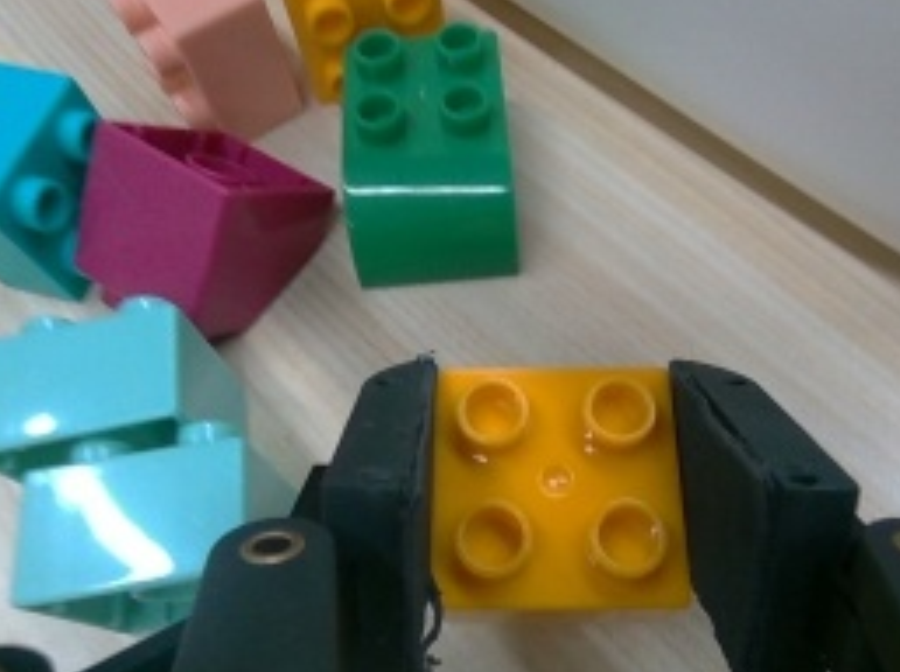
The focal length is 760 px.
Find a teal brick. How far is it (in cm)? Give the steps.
Pixel: (428, 148)
Edges: (416, 40), (435, 277)
Span in the image = sqrt((435 - 416)^2 + (277 - 40)^2) = 238 px
Actual span ≈ 4.8 cm
Distance = focal length * actual span / span in the image = 760 * 4.8 / 238 = 15.3 cm
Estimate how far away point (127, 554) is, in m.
0.099
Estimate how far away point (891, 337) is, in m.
0.140
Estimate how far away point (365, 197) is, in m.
0.138
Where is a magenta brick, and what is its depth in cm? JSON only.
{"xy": [204, 222], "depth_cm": 12.7}
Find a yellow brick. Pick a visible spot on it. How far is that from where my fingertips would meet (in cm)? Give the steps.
Where the fingertips would meet: at (545, 414), depth ≈ 11.2 cm
Yellow brick: at (555, 502), depth ≈ 9.5 cm
Ahead = object depth - fingertip depth = 9.5 - 11.2 = -1.7 cm
Right of the fingertips ≈ 0.0 cm
Down from the fingertips ≈ 1.0 cm
Distance = sqrt(ahead^2 + right^2 + down^2) = sqrt((-1.7)^2 + 0.0^2 + 1.0^2) = 2.0 cm
